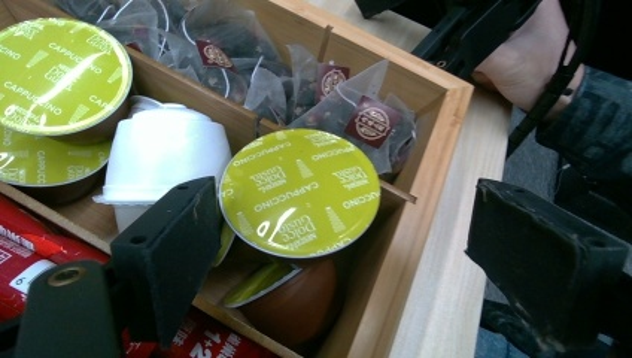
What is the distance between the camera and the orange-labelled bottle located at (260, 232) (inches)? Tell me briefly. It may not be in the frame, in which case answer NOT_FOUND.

NOT_FOUND

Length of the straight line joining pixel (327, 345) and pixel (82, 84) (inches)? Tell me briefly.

I get 5.6in.

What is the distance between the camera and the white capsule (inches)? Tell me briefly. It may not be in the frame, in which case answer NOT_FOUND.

It's roughly 4.2in from the lens.

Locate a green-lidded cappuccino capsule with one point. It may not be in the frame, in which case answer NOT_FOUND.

(298, 193)

